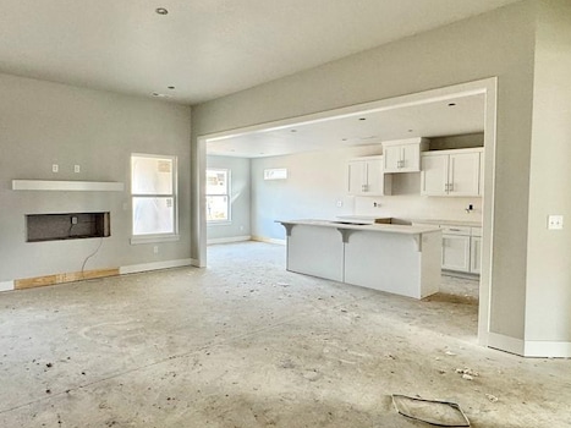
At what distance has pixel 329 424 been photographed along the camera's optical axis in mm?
2271

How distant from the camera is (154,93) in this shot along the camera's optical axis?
6060 mm

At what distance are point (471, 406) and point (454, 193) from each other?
520 centimetres

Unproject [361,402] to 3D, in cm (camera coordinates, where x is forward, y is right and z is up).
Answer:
(253, 49, -125)

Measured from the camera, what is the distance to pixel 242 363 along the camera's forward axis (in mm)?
3038

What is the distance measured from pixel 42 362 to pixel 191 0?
3.24 m

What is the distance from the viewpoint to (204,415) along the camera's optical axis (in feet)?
7.59

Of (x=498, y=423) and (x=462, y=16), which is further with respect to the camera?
(x=462, y=16)

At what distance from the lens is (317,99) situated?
479 cm

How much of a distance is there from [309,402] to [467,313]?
2.87 metres

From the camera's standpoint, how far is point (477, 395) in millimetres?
2680

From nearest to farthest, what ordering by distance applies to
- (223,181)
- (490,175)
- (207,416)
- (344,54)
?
(207,416), (490,175), (344,54), (223,181)

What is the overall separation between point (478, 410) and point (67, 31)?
4.74 meters

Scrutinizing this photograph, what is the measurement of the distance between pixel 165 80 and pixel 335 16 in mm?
2887

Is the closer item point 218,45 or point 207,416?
point 207,416

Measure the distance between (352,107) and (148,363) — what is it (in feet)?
11.2

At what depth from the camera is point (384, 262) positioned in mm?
5381

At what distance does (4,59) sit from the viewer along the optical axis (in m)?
4.34

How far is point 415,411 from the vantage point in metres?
2.45

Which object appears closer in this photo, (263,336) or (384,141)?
(263,336)

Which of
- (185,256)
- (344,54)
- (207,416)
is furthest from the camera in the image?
(185,256)

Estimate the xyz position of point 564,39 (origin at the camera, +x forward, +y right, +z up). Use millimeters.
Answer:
(3235, 2313, 1454)

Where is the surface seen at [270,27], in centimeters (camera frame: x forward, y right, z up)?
(361, -15, 182)
